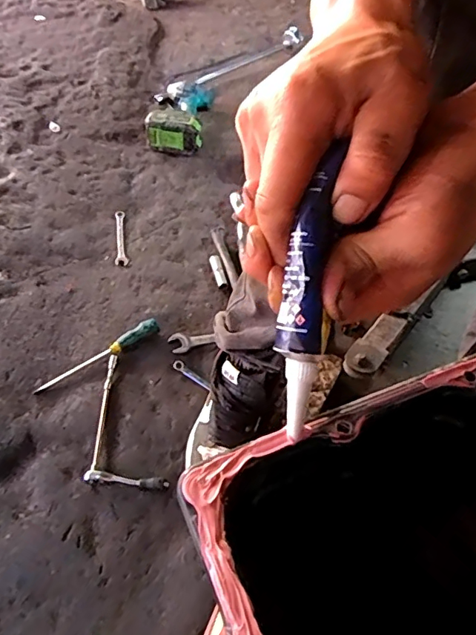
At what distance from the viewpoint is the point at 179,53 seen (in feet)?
5.585

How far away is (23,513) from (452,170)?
30.20 inches

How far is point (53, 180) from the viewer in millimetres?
1213

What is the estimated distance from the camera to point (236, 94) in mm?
1577

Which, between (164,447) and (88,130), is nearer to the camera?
(164,447)

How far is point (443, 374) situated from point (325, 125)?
14.5 cm

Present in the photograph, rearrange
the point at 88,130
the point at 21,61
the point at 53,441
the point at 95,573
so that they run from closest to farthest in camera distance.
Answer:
1. the point at 95,573
2. the point at 53,441
3. the point at 88,130
4. the point at 21,61

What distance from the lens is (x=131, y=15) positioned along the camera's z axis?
180.6 centimetres

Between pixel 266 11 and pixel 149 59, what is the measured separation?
0.624 metres

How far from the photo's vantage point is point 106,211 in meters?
1.172

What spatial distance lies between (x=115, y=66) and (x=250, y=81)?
42.2 centimetres

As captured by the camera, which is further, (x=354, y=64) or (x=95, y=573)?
(x=95, y=573)

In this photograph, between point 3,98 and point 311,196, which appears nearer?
point 311,196

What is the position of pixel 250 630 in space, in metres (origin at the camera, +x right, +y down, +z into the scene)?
(0.005, 0.115, 0.186)

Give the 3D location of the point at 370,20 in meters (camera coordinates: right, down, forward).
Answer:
(0.061, -0.137, 0.233)

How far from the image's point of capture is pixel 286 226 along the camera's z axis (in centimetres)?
23.0

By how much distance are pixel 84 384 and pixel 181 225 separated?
1.495 ft

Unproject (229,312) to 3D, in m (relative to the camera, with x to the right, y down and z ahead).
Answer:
(-0.012, -0.007, 0.725)

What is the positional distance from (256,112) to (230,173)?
1094 mm

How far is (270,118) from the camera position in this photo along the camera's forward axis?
0.225 meters

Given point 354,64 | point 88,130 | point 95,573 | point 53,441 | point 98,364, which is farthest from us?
point 88,130

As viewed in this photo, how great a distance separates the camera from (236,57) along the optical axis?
172.4cm

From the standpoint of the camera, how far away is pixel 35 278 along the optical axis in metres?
1.021
